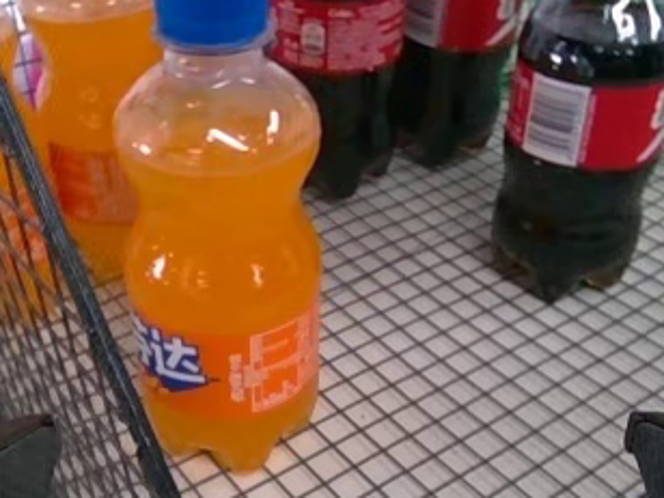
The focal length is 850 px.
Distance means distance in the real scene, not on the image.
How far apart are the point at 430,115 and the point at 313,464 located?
21.2 cm

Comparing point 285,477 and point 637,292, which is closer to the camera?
point 285,477

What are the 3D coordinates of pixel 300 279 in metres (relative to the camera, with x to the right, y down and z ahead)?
(-0.010, 0.010, 0.257)

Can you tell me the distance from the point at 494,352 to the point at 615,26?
126 millimetres

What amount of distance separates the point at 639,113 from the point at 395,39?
0.12 m

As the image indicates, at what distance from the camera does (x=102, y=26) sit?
12.23 inches

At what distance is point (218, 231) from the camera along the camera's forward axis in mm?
236

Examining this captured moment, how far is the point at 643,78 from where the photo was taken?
31.3cm

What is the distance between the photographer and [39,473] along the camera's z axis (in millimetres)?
92

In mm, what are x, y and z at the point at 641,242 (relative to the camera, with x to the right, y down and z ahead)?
(143, -2, 410)

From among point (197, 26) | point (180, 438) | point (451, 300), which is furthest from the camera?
point (451, 300)

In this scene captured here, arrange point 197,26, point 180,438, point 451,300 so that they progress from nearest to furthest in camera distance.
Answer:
point 197,26 < point 180,438 < point 451,300

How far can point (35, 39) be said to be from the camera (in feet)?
1.02

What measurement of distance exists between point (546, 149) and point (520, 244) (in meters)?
0.04

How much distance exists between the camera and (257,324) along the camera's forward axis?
25.1 centimetres

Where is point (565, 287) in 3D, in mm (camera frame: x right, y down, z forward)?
(98, 17, 367)

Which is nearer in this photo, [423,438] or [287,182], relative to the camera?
[287,182]

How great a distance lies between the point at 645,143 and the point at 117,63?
197 millimetres

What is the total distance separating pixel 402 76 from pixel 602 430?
20.4cm

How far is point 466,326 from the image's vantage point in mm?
356

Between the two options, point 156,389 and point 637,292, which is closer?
point 156,389

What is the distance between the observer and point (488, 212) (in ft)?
1.41

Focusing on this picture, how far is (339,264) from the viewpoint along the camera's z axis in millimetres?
390
